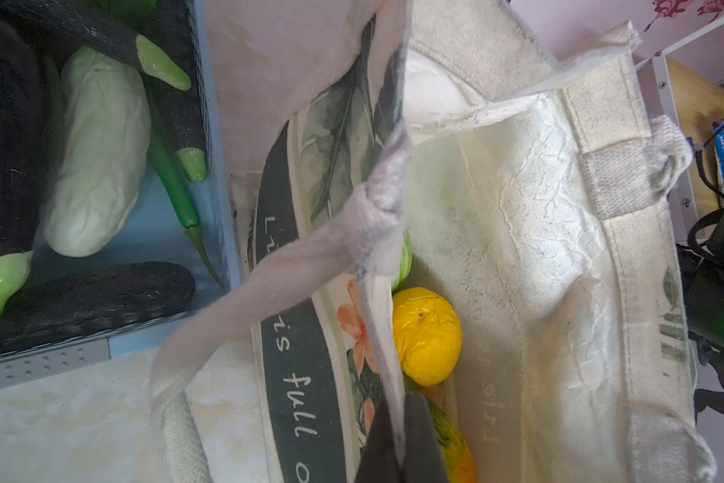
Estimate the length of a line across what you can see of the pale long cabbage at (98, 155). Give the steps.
Physical span ≈ 12.0 cm
Edge pixels: (85, 255), (112, 60)
Span in pixels = √((112 − 85)² + (255 − 60)²) = 197 px
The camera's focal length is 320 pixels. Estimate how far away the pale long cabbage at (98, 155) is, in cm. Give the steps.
Depth = focal length × physical span / span in pixels = 320 × 12.0 / 197 = 19.5 cm
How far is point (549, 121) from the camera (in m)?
0.175
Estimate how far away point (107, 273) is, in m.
0.213
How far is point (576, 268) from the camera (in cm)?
20.2
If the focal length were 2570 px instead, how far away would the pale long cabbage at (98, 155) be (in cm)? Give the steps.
Depth = focal length × physical span / span in pixels = 2570 × 12.0 / 197 = 156.5 cm
